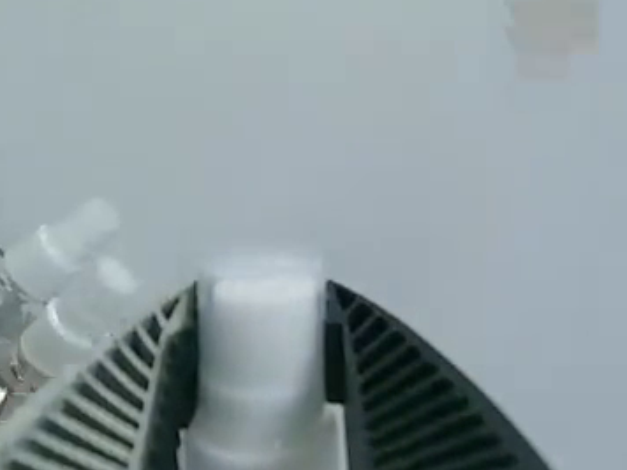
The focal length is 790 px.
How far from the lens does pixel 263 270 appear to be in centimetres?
12.7

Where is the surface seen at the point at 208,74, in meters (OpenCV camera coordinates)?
(-0.072, -0.110, 0.541)

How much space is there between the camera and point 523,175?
1.975 ft

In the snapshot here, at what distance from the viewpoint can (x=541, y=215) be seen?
62.2 cm

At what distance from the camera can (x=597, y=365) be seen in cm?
68.8

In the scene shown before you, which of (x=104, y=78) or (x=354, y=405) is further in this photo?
(x=104, y=78)

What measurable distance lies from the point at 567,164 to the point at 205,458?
522 mm

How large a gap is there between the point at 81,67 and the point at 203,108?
8.5 centimetres

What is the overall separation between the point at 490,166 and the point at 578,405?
248 mm

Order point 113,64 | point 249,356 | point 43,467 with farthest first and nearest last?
1. point 113,64
2. point 249,356
3. point 43,467

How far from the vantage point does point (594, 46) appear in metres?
0.55

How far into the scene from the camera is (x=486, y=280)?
0.65m

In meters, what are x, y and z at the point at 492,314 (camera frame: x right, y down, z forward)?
(0.148, 0.065, 0.661)

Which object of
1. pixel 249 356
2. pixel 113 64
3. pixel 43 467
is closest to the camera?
pixel 43 467

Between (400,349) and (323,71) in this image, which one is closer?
(400,349)

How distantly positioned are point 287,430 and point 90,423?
0.122 ft

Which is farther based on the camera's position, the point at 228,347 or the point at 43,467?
the point at 228,347

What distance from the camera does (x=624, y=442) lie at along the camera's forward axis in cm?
72.7

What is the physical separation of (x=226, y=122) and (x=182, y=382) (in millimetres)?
454

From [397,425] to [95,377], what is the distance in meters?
0.04

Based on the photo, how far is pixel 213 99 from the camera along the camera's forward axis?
0.55m

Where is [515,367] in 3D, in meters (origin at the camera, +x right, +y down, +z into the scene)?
(0.172, 0.112, 0.683)

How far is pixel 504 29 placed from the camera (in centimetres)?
53.6
